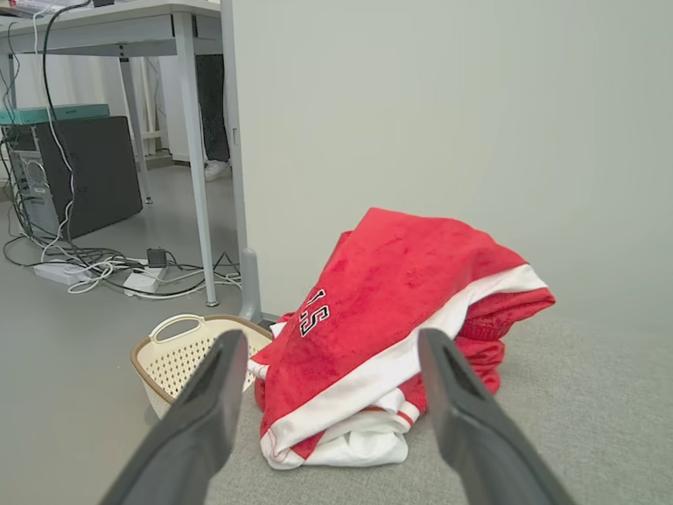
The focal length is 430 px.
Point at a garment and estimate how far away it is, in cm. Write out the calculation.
Pixel: (417, 271)
Edges: (304, 464), (480, 232)
Size in the image = √((480 - 304)² + (464 - 232)²) = 291 px
True size ≈ 21.0 cm
Depth = focal length · true size / size in the image = 430 · 21.0 / 291 = 31.0 cm
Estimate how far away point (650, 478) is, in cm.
26.3
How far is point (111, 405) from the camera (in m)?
0.948
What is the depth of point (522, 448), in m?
0.068
